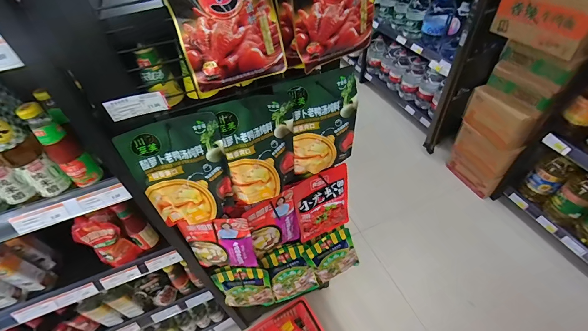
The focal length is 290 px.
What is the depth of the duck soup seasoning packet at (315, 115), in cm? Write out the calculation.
Endpoints: (311, 75), (334, 166)
True span ≈ 21.4 cm
Span in pixels = √((334 - 311)² + (166 - 75)²) = 94 px
Distance = focal length × true span / span in pixels = 290 × 21.4 / 94 = 66.0 cm
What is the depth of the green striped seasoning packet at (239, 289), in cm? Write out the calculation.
Endpoints: (212, 280), (270, 280)
True span ≈ 20.4 cm
Span in pixels = 270 - 212 = 58 px
Distance = focal length × true span / span in pixels = 290 × 20.4 / 58 = 102.0 cm
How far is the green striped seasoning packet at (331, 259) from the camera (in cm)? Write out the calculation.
Endpoints: (306, 259), (351, 237)
True span ≈ 18.4 cm
Span in pixels = √((351 - 306)² + (259 - 237)²) = 50 px
Distance = focal length × true span / span in pixels = 290 × 18.4 / 50 = 106.7 cm
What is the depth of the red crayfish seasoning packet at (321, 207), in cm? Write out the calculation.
Endpoints: (345, 163), (301, 242)
True span ≈ 27.3 cm
Span in pixels = √((345 - 301)² + (242 - 163)²) = 90 px
Distance = focal length × true span / span in pixels = 290 × 27.3 / 90 = 88.0 cm
